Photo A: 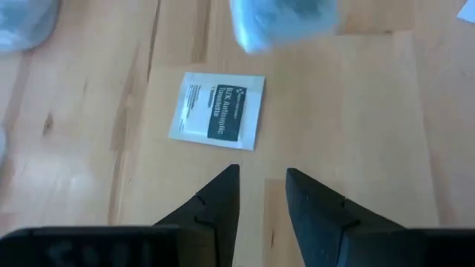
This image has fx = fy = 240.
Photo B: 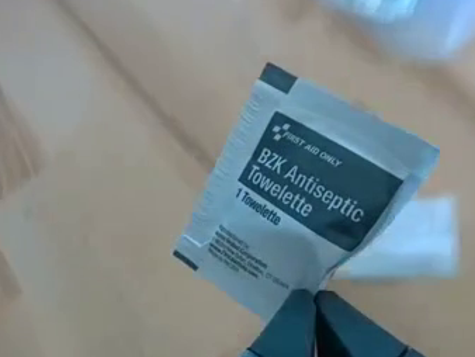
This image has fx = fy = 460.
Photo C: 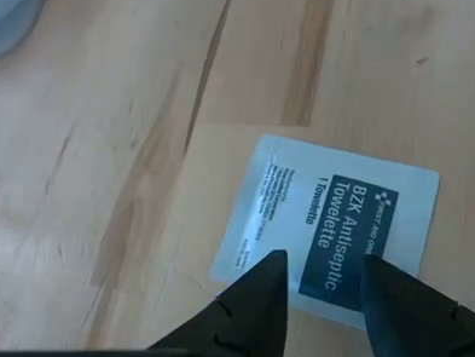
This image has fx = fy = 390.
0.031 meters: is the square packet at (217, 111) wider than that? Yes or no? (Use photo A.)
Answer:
yes
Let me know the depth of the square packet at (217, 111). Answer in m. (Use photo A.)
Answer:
0.158 meters
